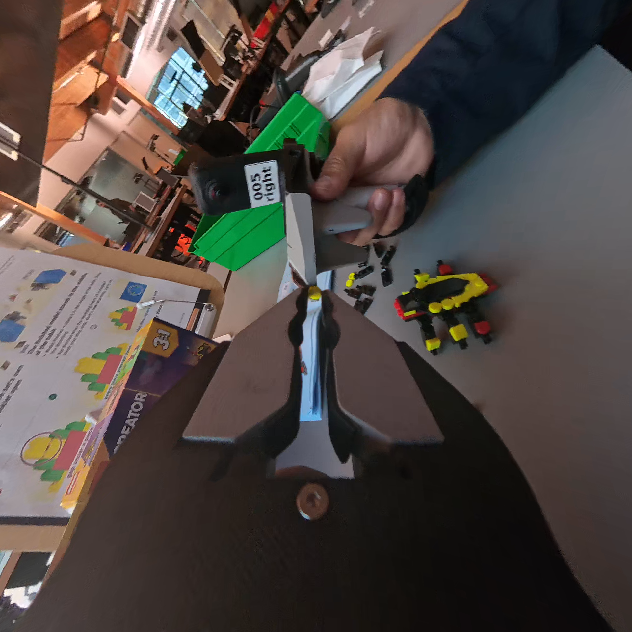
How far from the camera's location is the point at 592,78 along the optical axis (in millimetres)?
203

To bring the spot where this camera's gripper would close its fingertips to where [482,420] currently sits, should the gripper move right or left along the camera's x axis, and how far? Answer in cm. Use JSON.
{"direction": "right", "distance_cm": 4.3}

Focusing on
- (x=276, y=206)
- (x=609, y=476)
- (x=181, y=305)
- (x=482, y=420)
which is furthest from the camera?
(x=276, y=206)

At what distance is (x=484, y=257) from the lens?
202mm

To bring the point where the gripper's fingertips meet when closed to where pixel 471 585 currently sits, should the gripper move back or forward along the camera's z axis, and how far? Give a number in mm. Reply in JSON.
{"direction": "back", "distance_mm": 112}

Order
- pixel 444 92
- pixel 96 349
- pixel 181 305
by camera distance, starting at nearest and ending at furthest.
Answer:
pixel 444 92, pixel 96 349, pixel 181 305

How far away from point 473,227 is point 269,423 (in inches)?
9.10

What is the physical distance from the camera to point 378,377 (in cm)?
8.1

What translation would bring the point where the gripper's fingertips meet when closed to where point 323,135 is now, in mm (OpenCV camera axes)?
(12, -287, 292)

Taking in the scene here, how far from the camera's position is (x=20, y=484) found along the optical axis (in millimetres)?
246

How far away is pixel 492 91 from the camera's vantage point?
21.4 centimetres

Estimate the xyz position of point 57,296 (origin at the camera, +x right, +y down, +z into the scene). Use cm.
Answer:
(-32.8, -2.5, 33.7)

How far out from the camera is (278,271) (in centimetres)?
43.6

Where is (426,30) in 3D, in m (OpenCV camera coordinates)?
(0.157, -0.406, 0.377)

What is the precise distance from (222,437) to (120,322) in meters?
0.366

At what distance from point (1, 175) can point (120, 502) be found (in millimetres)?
7216

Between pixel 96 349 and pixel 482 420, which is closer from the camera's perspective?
pixel 482 420

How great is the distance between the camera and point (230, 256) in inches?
21.11

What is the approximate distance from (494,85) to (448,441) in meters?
0.283

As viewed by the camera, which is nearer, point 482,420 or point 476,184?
point 482,420

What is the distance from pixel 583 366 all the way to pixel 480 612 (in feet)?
0.508

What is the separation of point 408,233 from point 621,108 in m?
0.155

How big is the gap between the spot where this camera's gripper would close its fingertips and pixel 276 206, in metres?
0.310

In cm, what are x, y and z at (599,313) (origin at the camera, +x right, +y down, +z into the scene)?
(15.3, -0.1, 14.3)

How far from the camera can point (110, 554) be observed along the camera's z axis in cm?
4.4

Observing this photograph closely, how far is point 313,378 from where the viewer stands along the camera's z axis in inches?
10.00

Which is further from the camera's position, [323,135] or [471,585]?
[323,135]
